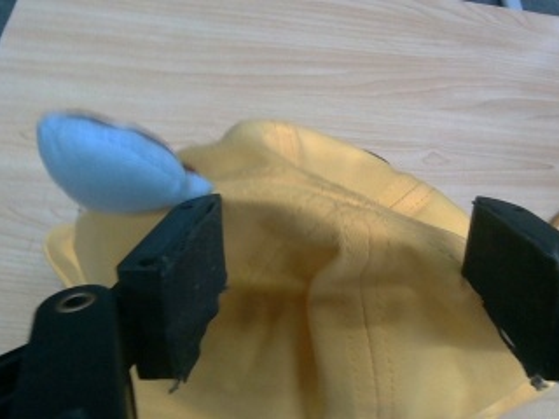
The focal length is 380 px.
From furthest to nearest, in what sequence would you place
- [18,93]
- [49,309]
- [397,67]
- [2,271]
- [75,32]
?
[397,67] > [75,32] > [18,93] > [2,271] > [49,309]

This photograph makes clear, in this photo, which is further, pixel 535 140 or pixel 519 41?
pixel 519 41

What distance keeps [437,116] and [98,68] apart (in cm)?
25.7

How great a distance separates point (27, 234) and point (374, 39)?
11.64 inches

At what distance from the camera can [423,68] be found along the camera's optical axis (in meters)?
0.316

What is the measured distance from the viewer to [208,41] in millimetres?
300

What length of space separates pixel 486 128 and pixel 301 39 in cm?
16.9

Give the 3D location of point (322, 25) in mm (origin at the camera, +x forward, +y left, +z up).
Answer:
(323, -38, 159)

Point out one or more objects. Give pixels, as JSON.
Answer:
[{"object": "yellow hat", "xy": [334, 288]}]

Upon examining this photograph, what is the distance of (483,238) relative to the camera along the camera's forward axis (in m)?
0.091

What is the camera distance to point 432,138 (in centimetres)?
28.5

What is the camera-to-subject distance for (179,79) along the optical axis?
0.281 metres

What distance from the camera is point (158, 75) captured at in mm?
280

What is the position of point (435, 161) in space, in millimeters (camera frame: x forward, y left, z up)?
(276, -118, 36)

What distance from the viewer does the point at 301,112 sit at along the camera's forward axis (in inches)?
11.06

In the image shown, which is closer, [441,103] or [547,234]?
[547,234]

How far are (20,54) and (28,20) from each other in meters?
0.034

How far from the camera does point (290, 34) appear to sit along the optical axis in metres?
0.314
